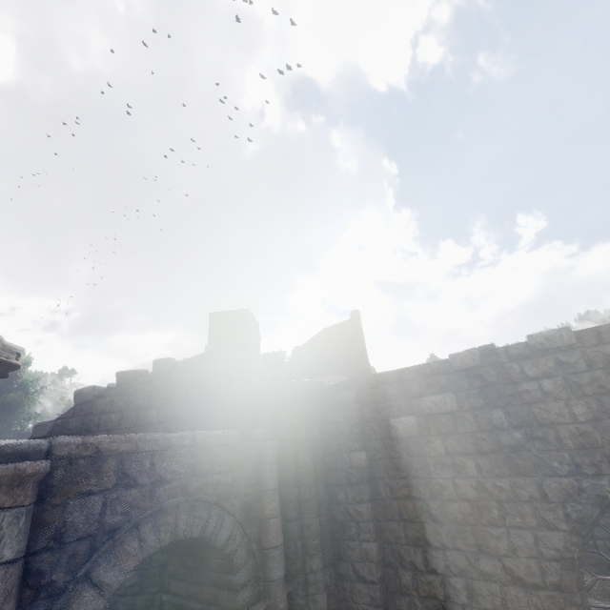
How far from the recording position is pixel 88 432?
29.2 feet

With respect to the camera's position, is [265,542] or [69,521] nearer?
[69,521]

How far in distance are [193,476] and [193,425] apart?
3.41 m

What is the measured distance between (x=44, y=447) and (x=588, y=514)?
8.22m

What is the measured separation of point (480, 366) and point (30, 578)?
25.4ft

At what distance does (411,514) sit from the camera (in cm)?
657

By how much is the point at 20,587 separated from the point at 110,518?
0.99 m

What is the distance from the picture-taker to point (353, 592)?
656 cm

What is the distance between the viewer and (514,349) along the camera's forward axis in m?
6.27

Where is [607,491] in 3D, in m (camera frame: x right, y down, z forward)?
(4.89, 3.01, 4.93)

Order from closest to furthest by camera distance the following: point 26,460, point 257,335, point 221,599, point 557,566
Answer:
1. point 26,460
2. point 557,566
3. point 221,599
4. point 257,335

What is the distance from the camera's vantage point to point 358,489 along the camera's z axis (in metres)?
7.12

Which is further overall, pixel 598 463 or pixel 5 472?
pixel 598 463

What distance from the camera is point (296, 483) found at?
23.6ft

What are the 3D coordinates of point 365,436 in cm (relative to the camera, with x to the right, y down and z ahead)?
(153, 331, 770)

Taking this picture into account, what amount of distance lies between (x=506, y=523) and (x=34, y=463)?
24.4 ft

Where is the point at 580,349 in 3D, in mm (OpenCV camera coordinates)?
(5092, 818, 5629)

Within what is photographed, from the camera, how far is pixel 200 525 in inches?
208

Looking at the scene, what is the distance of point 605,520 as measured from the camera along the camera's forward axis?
36.6 feet

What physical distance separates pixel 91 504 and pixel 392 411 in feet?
19.8

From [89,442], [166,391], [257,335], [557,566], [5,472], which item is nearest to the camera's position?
[5,472]

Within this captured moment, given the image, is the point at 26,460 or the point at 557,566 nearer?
the point at 26,460

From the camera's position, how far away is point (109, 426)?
29.2ft
